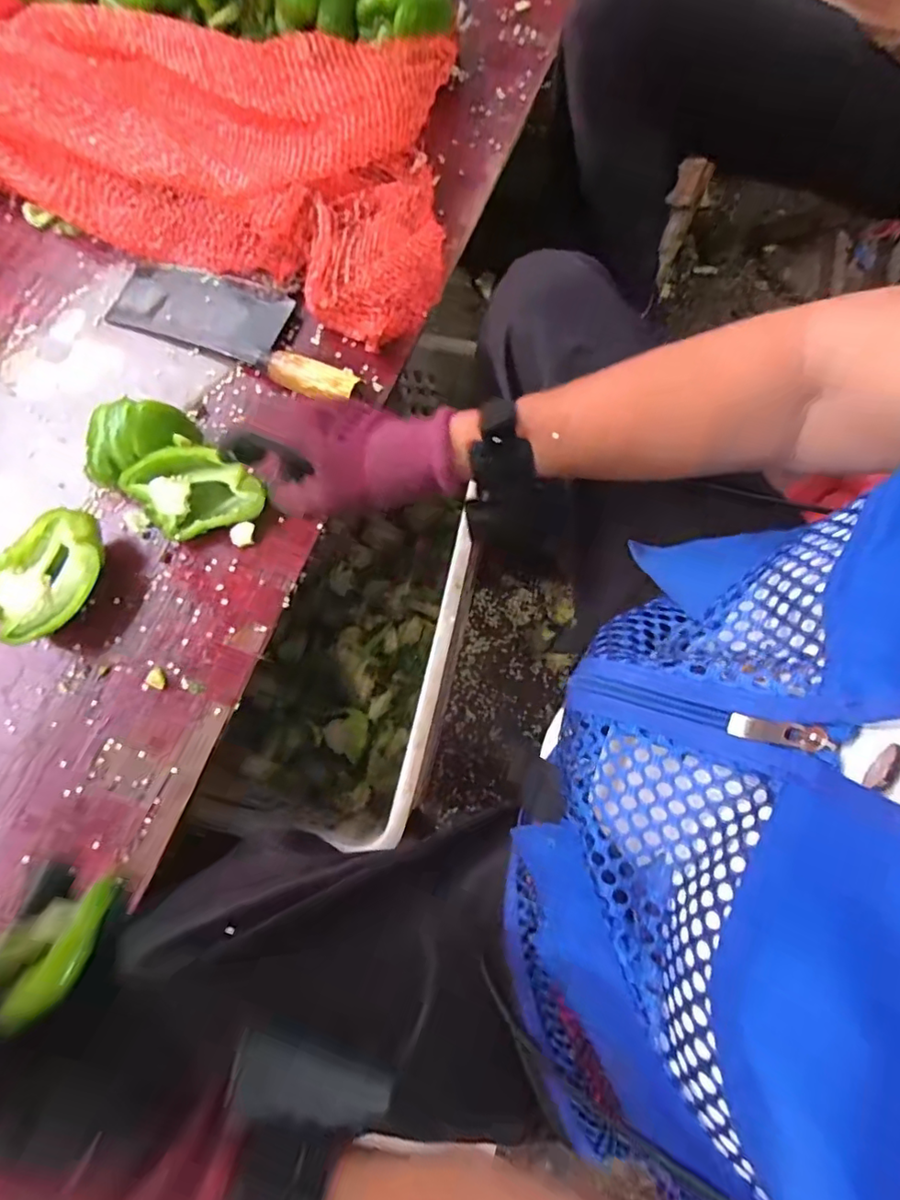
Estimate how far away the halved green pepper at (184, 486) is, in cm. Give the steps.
Edge pixels: (119, 490), (266, 491)
True span across the line of sight ~ 12.1 cm
Apparent span = sqrt((266 - 119)**2 + (491 - 490)**2) = 147 px
Focal length ~ 570 px
Depth = focal length * true span / apparent span = 570 * 12.1 / 147 = 46.9 cm
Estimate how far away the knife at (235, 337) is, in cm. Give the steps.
Edge pixels: (119, 293), (361, 383)
True span across the line of sight ~ 23.3 cm
Apparent span = sqrt((361 - 119)**2 + (383 - 293)**2) = 258 px
Depth = focal length * true span / apparent span = 570 * 23.3 / 258 = 51.5 cm
